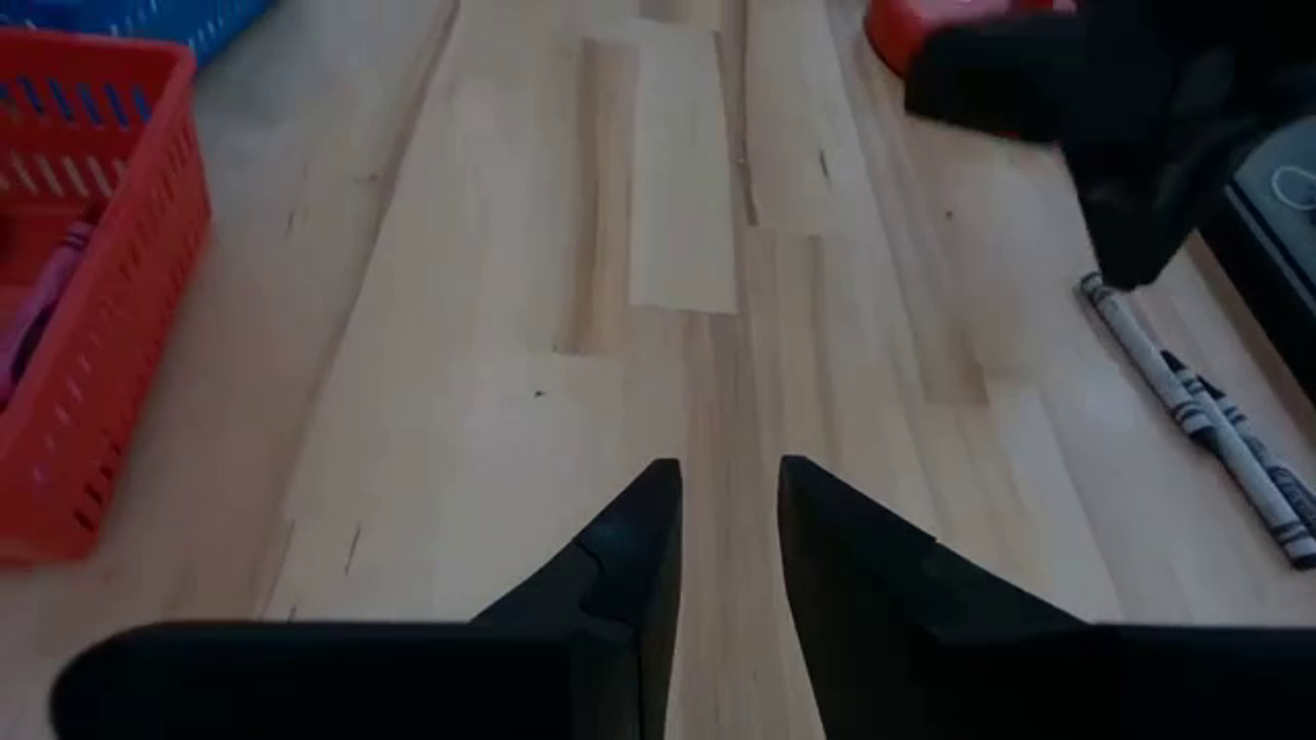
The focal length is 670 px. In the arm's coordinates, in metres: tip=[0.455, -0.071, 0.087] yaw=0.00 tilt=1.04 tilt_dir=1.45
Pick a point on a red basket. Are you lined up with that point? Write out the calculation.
Red basket: pixel (97, 130)
Spot straight below the gripper: (642, 646)
Gap right in the picture ≈ -0.182 m
Gap up in the picture ≈ 0.134 m
Picture right, in the arm's axes = (cos(yaw), sin(yaw)) = (cos(0.00), sin(0.00)) = (1.000, 0.000)
Picture up, in the arm's axes = (-sin(yaw), cos(yaw)) = (0.000, 1.000)
Move = gap right × picture right + gap up × picture up = -0.182 × (1.000, 0.000) + 0.134 × (0.000, 1.000) = (-0.182, 0.134) m
Goal = tip + move = (0.455, -0.071) + (-0.182, 0.134) = (0.273, 0.063) m
Length of the move = √((-0.182)² + 0.134²) = 0.226 m
Lined up (within 0.02 m)? 0.226 ≥ 0.02, so no
